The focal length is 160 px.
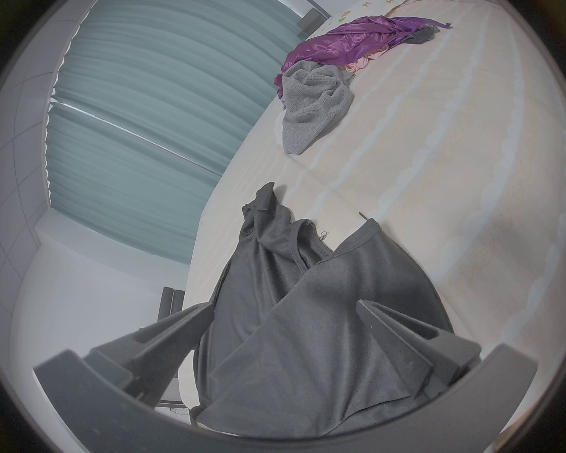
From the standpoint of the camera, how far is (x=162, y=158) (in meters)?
1.221

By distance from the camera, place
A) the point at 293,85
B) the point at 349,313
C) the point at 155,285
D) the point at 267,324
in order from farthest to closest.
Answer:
the point at 155,285 > the point at 293,85 > the point at 267,324 > the point at 349,313

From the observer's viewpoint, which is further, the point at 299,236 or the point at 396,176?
the point at 299,236

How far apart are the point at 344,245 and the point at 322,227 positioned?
0.067 meters

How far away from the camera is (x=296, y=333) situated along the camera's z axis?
5.55 inches

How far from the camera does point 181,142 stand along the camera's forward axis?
3.907ft

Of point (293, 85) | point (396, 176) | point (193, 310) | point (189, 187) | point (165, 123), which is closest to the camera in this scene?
point (193, 310)

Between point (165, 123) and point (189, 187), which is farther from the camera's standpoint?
point (189, 187)

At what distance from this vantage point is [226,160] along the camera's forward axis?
1426 mm

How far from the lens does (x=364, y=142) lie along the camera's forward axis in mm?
182

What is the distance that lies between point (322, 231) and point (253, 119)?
1454mm

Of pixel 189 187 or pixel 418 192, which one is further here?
pixel 189 187

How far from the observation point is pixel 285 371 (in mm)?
139

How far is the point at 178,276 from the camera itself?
203.1cm

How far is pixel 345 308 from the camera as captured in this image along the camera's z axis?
11.6cm

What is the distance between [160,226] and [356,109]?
2277 millimetres

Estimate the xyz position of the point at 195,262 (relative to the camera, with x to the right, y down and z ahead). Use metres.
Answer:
(-0.500, 0.204, 0.813)

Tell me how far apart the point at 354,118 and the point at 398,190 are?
0.160 metres

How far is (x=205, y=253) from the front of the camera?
662 millimetres

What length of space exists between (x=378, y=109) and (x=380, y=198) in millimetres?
153

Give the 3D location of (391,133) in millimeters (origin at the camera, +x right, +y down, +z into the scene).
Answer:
(133, -114, 151)

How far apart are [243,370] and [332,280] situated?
220mm

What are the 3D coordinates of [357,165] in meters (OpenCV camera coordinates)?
(0.095, -0.078, 0.181)
